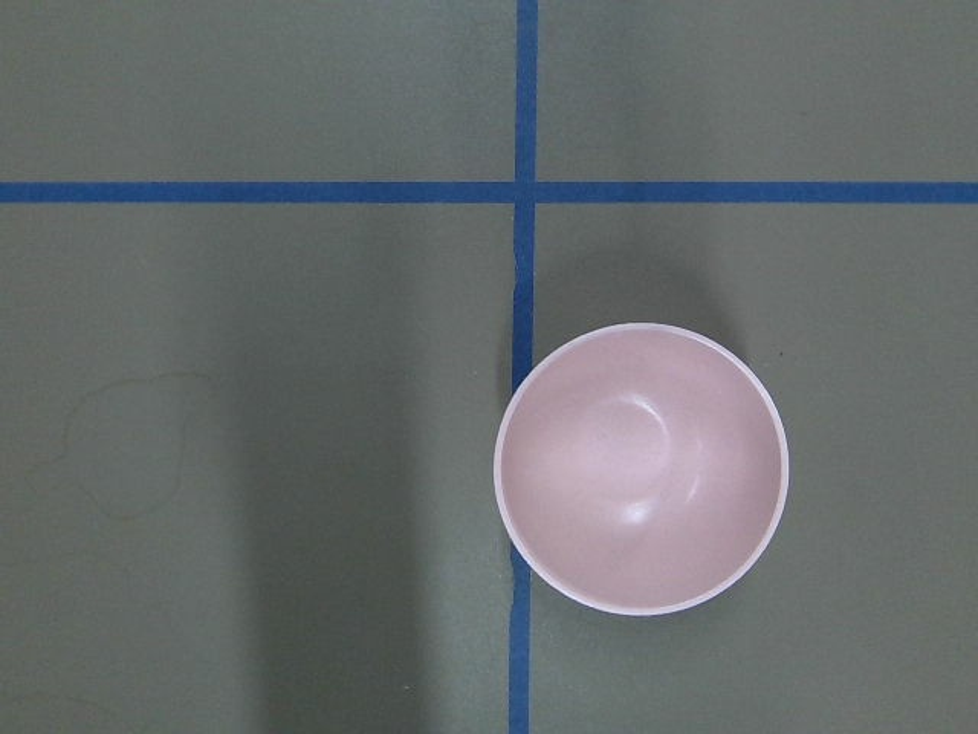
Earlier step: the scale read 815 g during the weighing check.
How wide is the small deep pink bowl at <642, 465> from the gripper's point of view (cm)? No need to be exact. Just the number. 13
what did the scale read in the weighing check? The scale read 815 g.
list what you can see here A pink bowl and strips of blue tape on a grey surface.
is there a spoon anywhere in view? No, no spoon in view.
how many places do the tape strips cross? The strips cross at one place.
